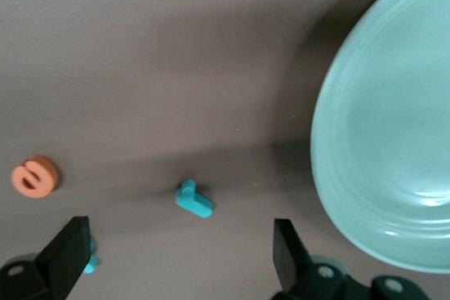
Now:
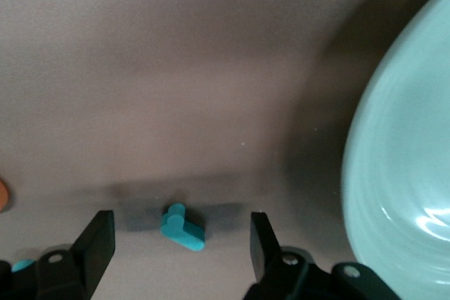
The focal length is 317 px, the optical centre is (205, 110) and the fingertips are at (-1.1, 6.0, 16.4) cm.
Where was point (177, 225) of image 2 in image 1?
[189, 196]
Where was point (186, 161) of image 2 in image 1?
[195, 144]
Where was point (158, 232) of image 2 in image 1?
[174, 202]
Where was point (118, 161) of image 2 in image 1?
[143, 145]
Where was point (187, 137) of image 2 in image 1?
[195, 125]
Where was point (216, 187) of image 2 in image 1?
[219, 165]
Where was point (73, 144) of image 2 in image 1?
[109, 133]
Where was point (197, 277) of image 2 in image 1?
[206, 241]
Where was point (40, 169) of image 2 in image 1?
[83, 154]
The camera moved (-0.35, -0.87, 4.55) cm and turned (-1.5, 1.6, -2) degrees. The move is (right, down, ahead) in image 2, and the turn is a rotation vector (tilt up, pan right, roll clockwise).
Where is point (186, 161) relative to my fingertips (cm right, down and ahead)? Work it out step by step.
Same point in image 1: (195, 144)
Lens distortion: small
Without the rotation = (195, 144) rotated by (1.5, -1.6, 2) degrees = (185, 135)
Shift in y = 135 - 161 = -26 px
Pixels from centre = 135 - 110 = 25 px
Depth = (focal length * move down - pixels from centre * move ahead) / shift = (317 * (-0.87) - 25 * 4.55) / (-26) = (-275.79 - 113.75) / (-26) = -389.54 / (-26) = 15.0 cm
Right of the camera = (x - centre x) * depth / focal length = (186 - 205) * 15.0 / 317 = -0.9 cm
Down from the camera = (y - centre y) * depth / focal length = (161 - 110) * 15.0 / 317 = 2.4 cm
From the fingertips = (right, down, depth) - fingertips = (-0.9, 2.4, 15.0) - (-1.1, 6.0, 16.4) = (0.2, -3.6, -1.4) cm
Between the fingers? no
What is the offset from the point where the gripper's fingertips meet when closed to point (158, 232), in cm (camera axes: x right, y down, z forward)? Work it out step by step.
Same point in image 1: (174, 202)
Lens distortion: small
Without the rotation = (174, 202) rotated by (1.5, -1.6, 2) degrees = (162, 192)
Shift in y = 192 - 232 = -40 px
Pixels from centre = 192 - 110 = 82 px
Depth = (focal length * move down - pixels from centre * move ahead) / shift = (317 * (-0.87) - 82 * 4.55) / (-40) = (-275.79 - 373.1) / (-40) = -648.89 / (-40) = 16.2 cm
Right of the camera = (x - centre x) * depth / focal length = (158 - 205) * 16.2 / 317 = -2.4 cm
Down from the camera = (y - centre y) * depth / focal length = (232 - 110) * 16.2 / 317 = 6.2 cm
From the fingertips = (right, down, depth) - fingertips = (-2.4, 6.2, 16.2) - (-1.1, 6.0, 16.4) = (-1.3, 0.2, -0.2) cm
Between the fingers? yes
